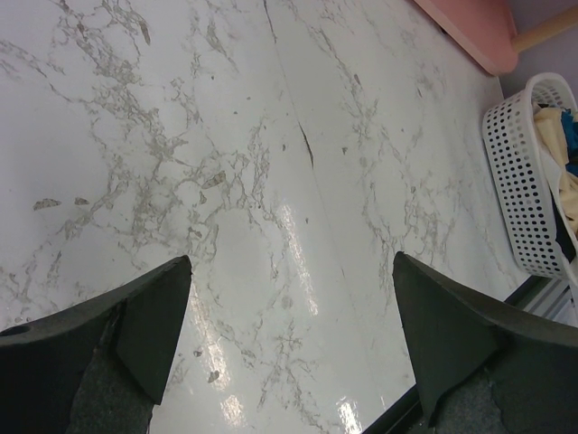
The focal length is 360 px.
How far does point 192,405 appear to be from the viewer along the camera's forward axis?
0.925 feet

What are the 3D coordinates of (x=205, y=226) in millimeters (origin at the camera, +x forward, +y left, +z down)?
(306, 77, 7)

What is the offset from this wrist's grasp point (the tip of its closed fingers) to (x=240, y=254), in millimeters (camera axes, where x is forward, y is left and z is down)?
(172, 47, 14)

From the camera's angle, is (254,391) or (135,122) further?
(254,391)

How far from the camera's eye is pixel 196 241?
30.0 centimetres

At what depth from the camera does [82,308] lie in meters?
0.090

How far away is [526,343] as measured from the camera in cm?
6.5

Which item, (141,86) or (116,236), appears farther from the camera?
(141,86)

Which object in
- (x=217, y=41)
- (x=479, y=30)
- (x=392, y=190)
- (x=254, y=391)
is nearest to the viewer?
(x=254, y=391)

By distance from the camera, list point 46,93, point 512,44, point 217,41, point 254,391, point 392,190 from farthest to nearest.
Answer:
point 512,44, point 392,190, point 217,41, point 254,391, point 46,93

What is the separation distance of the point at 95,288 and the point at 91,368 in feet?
0.665

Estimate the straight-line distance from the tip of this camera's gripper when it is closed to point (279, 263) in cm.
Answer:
19.7

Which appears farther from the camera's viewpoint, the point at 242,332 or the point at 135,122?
the point at 242,332

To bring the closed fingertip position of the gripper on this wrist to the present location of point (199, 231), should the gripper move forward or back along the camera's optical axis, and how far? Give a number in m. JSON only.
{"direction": "forward", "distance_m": 0.153}

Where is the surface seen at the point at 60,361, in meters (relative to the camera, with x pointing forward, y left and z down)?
(0.067, 0.045, 0.027)

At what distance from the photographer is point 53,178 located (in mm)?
247

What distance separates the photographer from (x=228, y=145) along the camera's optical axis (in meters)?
0.328

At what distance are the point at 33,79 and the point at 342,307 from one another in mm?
335

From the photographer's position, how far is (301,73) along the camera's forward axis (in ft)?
1.276

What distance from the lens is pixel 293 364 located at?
340 millimetres

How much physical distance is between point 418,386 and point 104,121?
0.901ft

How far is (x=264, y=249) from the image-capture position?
1.103ft

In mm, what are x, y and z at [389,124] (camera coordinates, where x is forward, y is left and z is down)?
(466, -126, -124)

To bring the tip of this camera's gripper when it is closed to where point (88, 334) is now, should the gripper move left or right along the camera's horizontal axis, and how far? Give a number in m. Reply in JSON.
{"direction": "left", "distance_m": 0.043}

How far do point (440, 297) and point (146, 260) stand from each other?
235 millimetres

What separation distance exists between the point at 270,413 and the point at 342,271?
157 mm

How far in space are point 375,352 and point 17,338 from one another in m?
0.390
